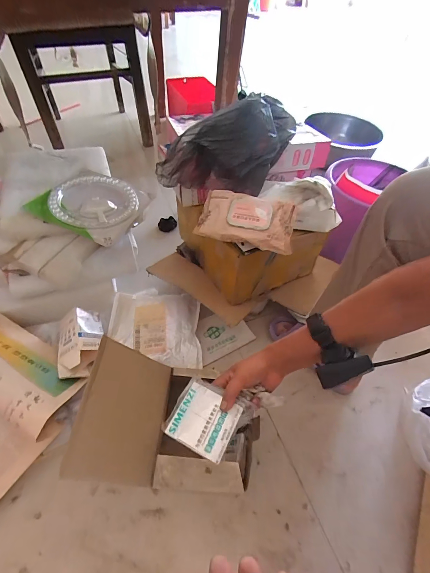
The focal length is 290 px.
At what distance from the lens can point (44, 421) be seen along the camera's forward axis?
49.4 centimetres

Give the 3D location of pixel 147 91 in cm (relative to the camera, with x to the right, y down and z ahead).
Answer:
(-35.3, -102.9, 150.5)

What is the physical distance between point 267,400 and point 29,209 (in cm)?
67.8

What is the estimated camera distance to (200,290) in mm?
687

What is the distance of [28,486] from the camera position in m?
0.519

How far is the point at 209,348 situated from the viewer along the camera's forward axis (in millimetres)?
723

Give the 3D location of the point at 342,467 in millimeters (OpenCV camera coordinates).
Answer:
(257, 365, 576)

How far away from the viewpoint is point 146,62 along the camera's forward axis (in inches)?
53.10

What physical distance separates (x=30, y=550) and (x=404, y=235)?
76.8 cm

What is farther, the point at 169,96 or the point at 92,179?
the point at 169,96

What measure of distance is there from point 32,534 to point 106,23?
5.091 ft

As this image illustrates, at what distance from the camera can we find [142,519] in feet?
1.664

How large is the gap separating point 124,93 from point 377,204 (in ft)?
5.938

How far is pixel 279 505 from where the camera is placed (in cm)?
53.3

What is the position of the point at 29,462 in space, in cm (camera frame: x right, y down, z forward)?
(-34.4, 32.6, 52.9)

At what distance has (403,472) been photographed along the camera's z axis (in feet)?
1.894

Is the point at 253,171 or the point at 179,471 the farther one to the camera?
the point at 253,171

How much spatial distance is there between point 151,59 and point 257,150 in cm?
120.2

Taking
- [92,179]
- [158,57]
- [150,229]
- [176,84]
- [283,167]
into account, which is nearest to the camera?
[283,167]

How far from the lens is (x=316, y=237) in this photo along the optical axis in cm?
63.8

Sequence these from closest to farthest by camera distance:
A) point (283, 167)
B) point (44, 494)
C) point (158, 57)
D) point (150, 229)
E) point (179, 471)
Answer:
1. point (179, 471)
2. point (44, 494)
3. point (283, 167)
4. point (150, 229)
5. point (158, 57)

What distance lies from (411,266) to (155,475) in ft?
1.562

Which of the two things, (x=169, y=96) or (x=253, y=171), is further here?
(x=169, y=96)
